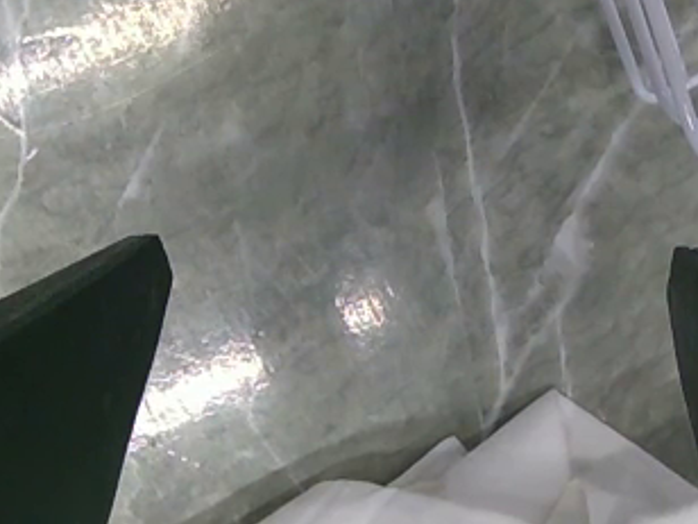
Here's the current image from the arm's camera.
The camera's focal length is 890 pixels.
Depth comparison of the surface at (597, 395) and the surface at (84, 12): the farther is the surface at (597, 395).
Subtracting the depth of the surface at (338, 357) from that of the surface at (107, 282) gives -147 millimetres.
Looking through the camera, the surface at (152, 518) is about 287 millimetres away.
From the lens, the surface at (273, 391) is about 280 millimetres away.
